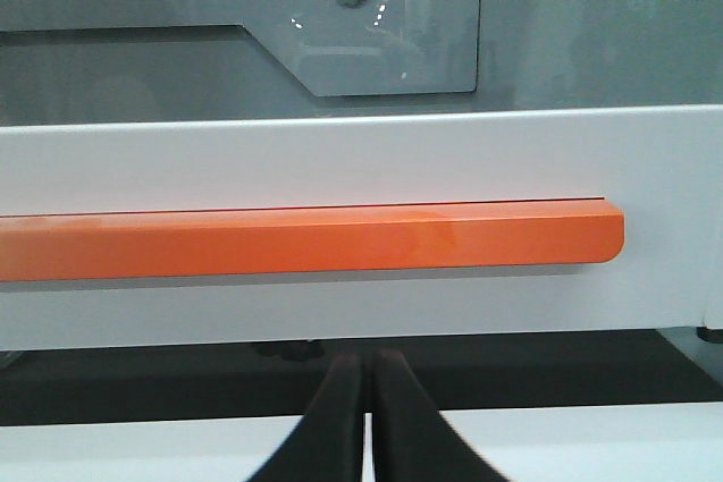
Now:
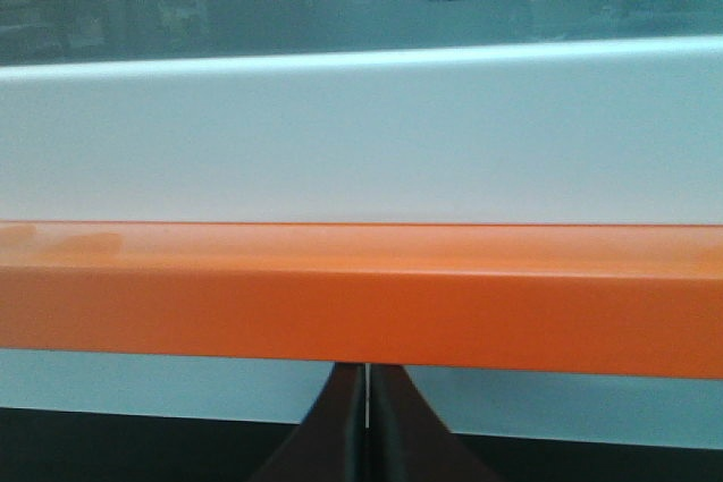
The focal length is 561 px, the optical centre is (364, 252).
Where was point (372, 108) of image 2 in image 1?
[238, 137]
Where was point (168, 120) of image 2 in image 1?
[127, 144]
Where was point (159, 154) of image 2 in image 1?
[121, 163]
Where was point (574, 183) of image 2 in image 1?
[342, 175]
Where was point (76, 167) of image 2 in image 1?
[71, 171]
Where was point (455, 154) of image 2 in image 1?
[282, 161]
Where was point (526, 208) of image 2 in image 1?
[321, 189]
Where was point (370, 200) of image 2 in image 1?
[240, 187]
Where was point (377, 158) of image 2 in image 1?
[242, 163]
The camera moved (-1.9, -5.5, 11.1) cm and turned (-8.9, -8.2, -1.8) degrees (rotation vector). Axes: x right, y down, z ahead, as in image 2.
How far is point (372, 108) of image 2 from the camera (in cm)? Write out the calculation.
In image 1: (238, 137)
Lens distortion: small
Corrected for the turn = (238, 137) rotated by (8.9, 8.2, 1.8) degrees = (322, 43)
Parallax in y = 43 - 108 = -65 px
Pixels from centre = 43 - 252 = -209 px
Depth = (focal length * move down - pixels from centre * move ahead) / parallax = (561 * (-5.5) - (-209) * 11.1) / (-65) = (-3085.5 - (-2319.9)) / (-65) = -765.6 / (-65) = 11.8 cm
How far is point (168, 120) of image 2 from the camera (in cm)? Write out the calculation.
In image 1: (127, 144)
Lens distortion: small
Corrected for the turn = (127, 144) rotated by (8.9, 8.2, 1.8) degrees = (214, 51)
Parallax in y = 51 - 120 = -69 px
Pixels from centre = 51 - 252 = -201 px
Depth = (focal length * move down - pixels from centre * move ahead) / parallax = (561 * (-5.5) - (-201) * 11.1) / (-69) = (-3085.5 - (-2231.1)) / (-69) = -854.4 / (-69) = 12.4 cm
